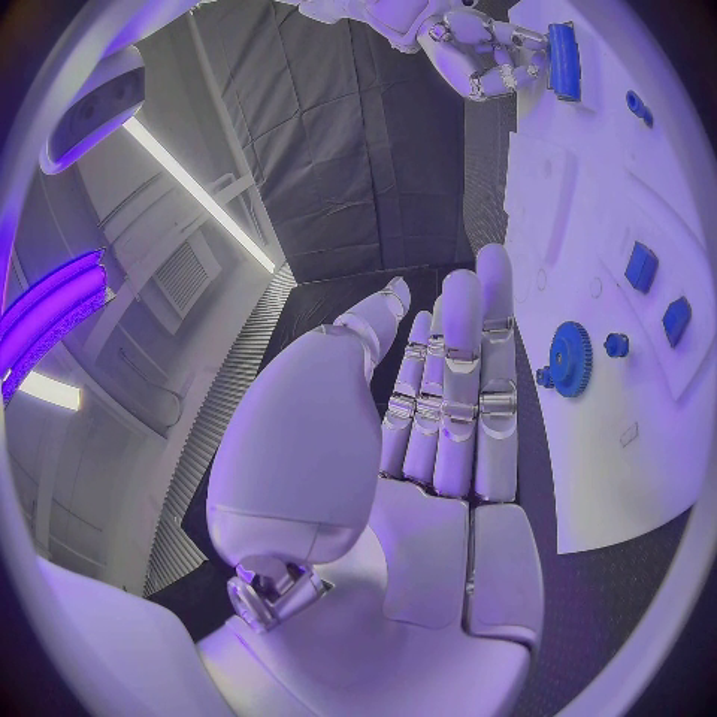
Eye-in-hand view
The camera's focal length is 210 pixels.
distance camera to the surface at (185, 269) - 119 cm
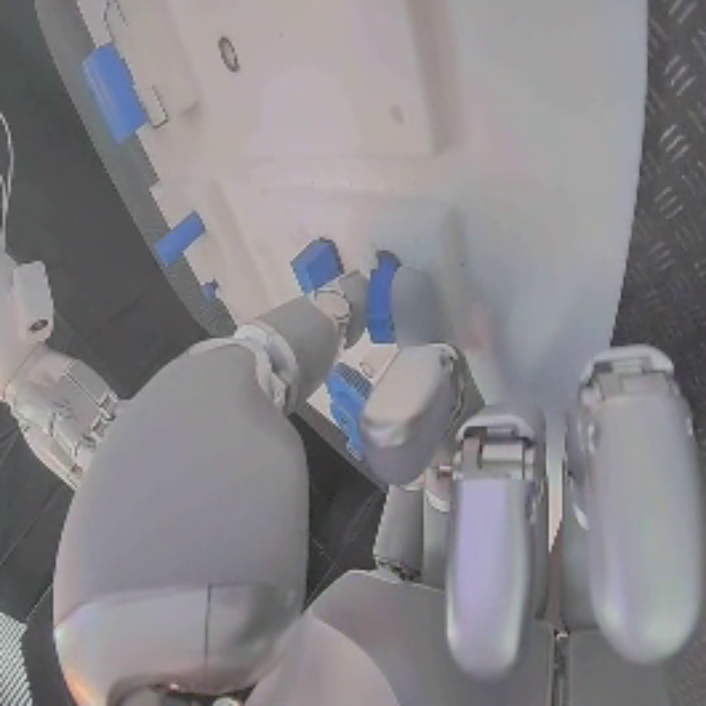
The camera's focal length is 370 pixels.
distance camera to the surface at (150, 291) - 109 cm
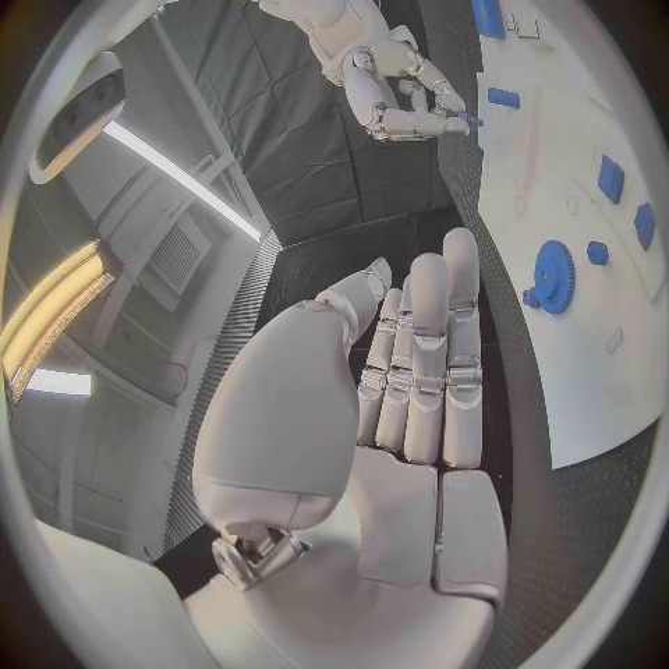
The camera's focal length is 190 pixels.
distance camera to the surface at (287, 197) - 114 cm
